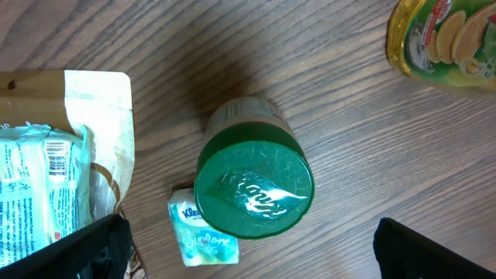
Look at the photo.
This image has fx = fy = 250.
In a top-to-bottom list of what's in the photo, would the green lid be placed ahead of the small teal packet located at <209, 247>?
yes
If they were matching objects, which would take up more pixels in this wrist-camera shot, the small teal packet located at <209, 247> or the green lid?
the green lid
